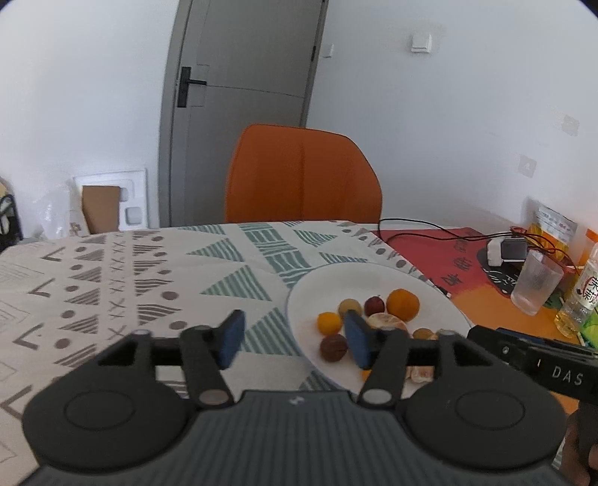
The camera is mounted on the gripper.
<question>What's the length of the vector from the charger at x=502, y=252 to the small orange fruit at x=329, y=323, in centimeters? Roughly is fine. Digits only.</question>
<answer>48</answer>
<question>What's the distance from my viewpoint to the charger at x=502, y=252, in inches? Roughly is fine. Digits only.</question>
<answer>19</answer>
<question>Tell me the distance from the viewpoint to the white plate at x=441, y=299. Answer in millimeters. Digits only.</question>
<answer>298</answer>
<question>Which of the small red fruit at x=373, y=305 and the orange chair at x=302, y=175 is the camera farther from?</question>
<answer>orange chair</answer>
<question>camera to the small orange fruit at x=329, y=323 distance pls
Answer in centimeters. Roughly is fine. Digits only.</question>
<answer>26</answer>
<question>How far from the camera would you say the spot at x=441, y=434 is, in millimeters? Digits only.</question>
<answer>43</answer>
